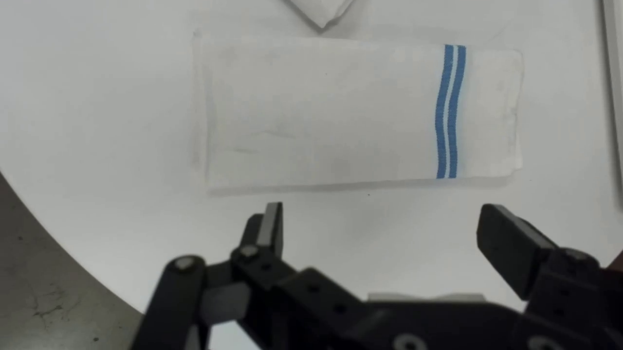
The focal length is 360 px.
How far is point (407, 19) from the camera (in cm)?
35.7
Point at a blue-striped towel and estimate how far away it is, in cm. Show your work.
Position in the image: (329, 111)
Edge pixels: (198, 113), (516, 113)
Apparent size = 516 - 198 = 318 px
Physical size ≈ 32.6 cm
Distance = focal length * physical size / apparent size = 360 * 32.6 / 318 = 36.9 cm
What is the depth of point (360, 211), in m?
0.39
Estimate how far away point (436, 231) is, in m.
0.42
